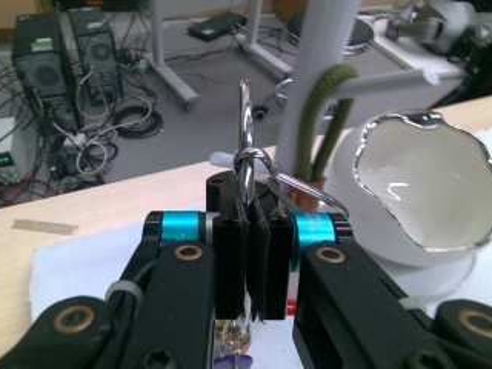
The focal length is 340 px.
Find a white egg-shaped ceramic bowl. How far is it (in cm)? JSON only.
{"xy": [418, 183], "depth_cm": 32.0}
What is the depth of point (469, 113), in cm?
52.7
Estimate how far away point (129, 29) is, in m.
2.12
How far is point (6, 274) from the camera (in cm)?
31.0
